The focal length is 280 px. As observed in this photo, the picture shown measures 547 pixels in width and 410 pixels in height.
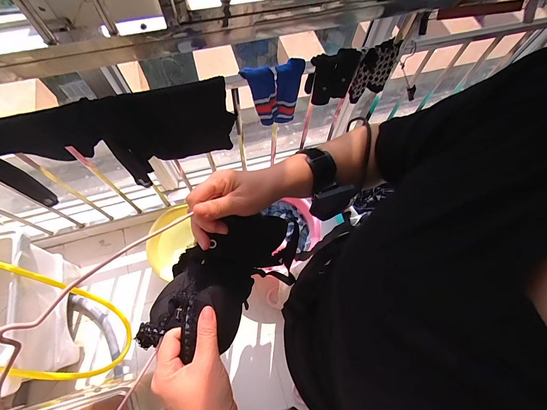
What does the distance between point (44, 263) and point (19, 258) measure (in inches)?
6.06

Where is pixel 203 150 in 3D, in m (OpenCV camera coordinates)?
(-0.249, -0.194, 1.001)

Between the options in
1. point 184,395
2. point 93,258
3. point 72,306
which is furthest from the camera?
point 93,258

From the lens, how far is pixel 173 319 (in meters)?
0.308

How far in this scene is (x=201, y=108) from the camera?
83.5 cm

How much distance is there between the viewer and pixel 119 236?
1.498 meters

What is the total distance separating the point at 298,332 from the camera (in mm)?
430

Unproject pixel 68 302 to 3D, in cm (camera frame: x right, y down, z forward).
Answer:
(-93.9, 44.7, 128.4)

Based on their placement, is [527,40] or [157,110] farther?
[527,40]

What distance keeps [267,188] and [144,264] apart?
1326 millimetres

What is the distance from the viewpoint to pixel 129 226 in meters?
1.497

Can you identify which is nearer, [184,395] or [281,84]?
[184,395]

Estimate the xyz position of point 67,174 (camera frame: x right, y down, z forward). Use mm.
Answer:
(-1087, -161, 1483)

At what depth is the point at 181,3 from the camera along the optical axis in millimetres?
569

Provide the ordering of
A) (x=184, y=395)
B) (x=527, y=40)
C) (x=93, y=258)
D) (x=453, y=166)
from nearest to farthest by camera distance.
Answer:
(x=184, y=395)
(x=453, y=166)
(x=527, y=40)
(x=93, y=258)

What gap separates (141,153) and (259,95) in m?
0.444

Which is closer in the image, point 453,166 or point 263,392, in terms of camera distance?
point 453,166

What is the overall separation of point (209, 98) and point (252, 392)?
1.219m

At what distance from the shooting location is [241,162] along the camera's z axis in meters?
1.399

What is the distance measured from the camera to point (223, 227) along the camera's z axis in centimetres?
32.6

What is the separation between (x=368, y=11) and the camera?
28.98 inches

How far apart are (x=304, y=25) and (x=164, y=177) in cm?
92.3

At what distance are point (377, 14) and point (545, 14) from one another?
2.816 feet
